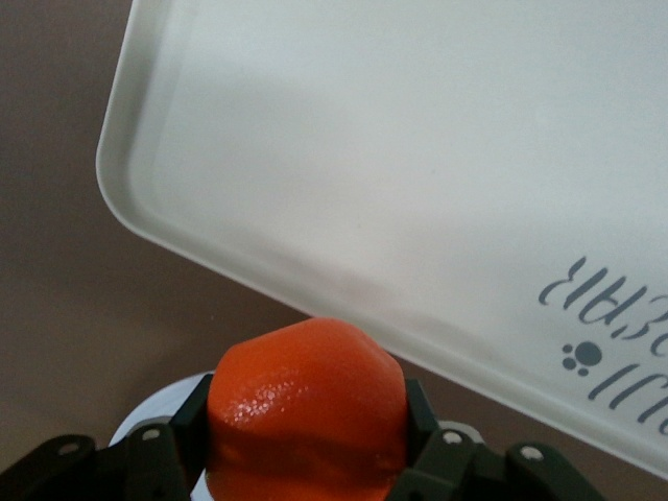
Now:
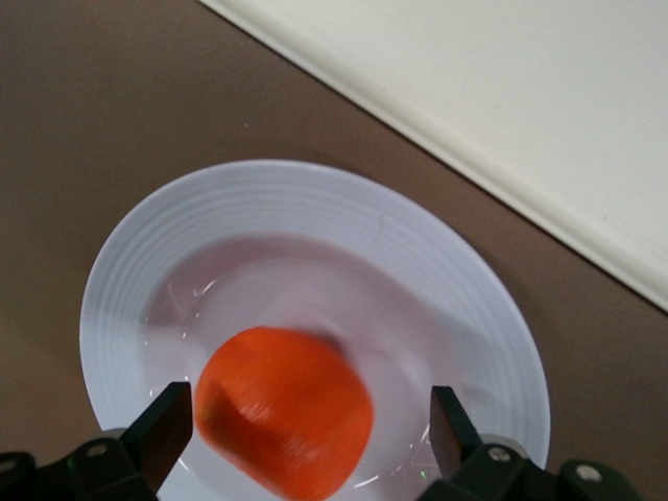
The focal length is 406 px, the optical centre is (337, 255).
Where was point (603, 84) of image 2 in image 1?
[469, 275]
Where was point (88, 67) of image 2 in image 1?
[73, 285]
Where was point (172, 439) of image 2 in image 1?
on the gripper
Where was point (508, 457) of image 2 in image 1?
on the gripper
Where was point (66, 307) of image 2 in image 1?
hidden
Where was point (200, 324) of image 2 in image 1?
hidden
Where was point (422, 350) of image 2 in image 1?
hidden
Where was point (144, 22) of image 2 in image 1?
[117, 251]
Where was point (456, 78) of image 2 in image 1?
[367, 279]
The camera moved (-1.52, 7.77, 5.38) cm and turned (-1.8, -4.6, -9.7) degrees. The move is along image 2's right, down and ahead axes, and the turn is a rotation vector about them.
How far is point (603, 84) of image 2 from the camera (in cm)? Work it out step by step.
Match in image 1: (469, 275)
Lens distortion: small
Without the rotation = (469, 275) rotated by (1.8, 4.6, 9.7) degrees = (501, 288)
Parallax in y = 288 - 84 = 204 px
Pixels from centre = 288 - 255 = 33 px
Depth = (focal length · move down - pixels from centre · move ahead) / parallax = (406 · 7.77 - 33 · 5.38) / 204 = (3154.62 - 177.54) / 204 = 2977.08 / 204 = 14.6 cm
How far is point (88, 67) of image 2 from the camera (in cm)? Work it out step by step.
Match in image 1: (73, 285)
Lens distortion: small
Without the rotation = (73, 285) rotated by (1.8, 4.6, 9.7) degrees = (117, 231)
Parallax in y = 231 - 67 = 164 px
Pixels from centre = 231 - 255 = -24 px
Depth = (focal length · move down - pixels from centre · move ahead) / parallax = (406 · 7.77 - (-24) · 5.38) / 164 = (3154.62 - (-129.12)) / 164 = 3283.74 / 164 = 20.0 cm
